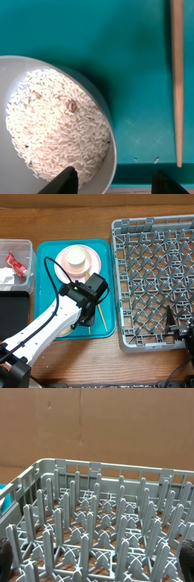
Q1. how far in front of the tool tip is the teal tray seen at <132, 54>, along the approach
(Unit: inches)
A1. 3.0

Q2. Compute the lateral displacement of the teal tray seen at <132, 54> from the center of the fingertips. (Unit: inches)
A2. right: 0.5

Q3. Vertical offset of the teal tray seen at <132, 54> w.r.t. gripper axis, tool frame. (Unit: inches)
A3. up: 1.8

